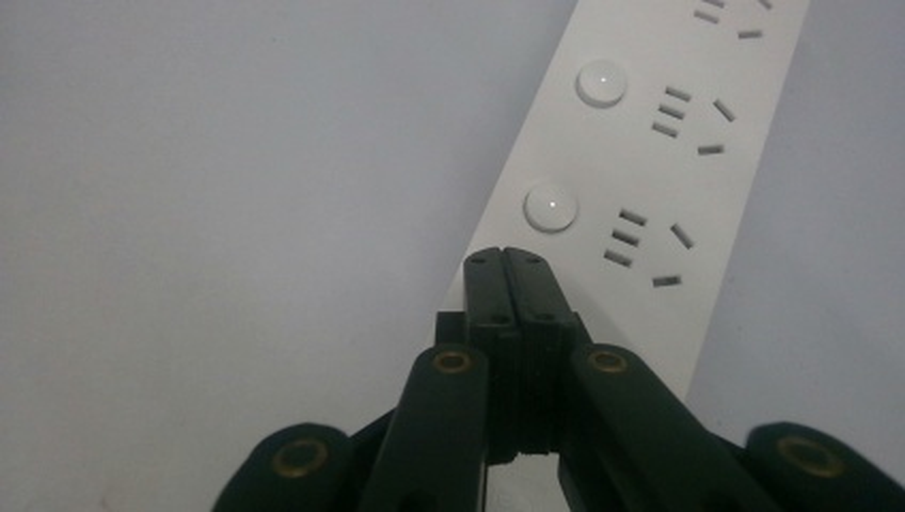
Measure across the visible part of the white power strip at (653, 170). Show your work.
True span ≈ 6.5 cm
Endpoints: (520, 129), (745, 199)
Span in the image = √((745 − 520)² + (199 − 129)²) = 236 px
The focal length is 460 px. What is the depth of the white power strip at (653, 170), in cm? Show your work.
Depth = focal length × true span / span in the image = 460 × 6.5 / 236 = 12.7 cm
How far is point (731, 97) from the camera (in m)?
0.134
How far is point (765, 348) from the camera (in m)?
0.151
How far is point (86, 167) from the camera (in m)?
0.161
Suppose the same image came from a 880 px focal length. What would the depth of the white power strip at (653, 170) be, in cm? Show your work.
Depth = focal length × true span / span in the image = 880 × 6.5 / 236 = 24.2 cm
